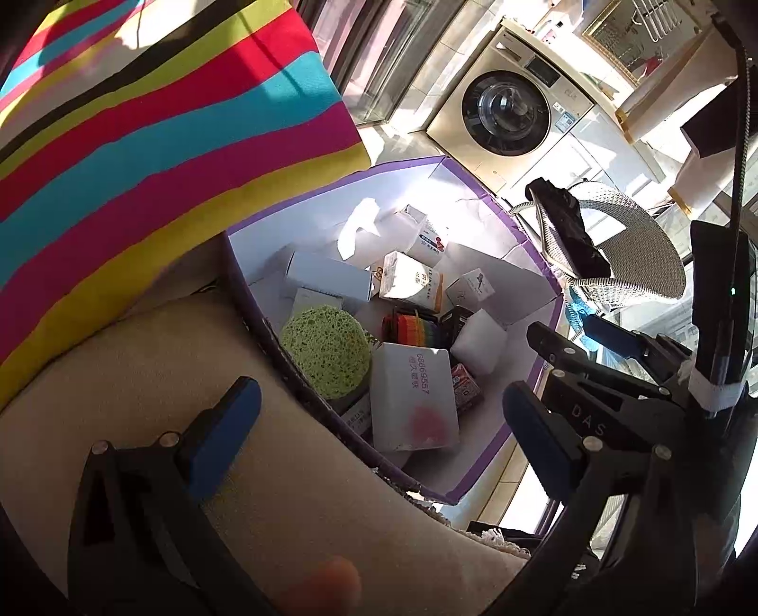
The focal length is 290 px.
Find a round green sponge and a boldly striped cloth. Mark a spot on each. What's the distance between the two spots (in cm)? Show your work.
Round green sponge: at (325, 340), depth ≈ 25.3 cm
Boldly striped cloth: at (227, 121), depth ≈ 16.9 cm
Offset across the image ≈ 18.4 cm
Depth offset = 25.3 − 16.9 = 8.4 cm
Total distance = √(offset across the image² + depth offset²) = √(18.4² + 8.4²) = 20.2 cm
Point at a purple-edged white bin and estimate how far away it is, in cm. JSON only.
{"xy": [348, 221], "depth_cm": 32.6}
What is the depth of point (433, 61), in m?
1.083
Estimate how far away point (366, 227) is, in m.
0.379
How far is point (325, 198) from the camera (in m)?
0.240
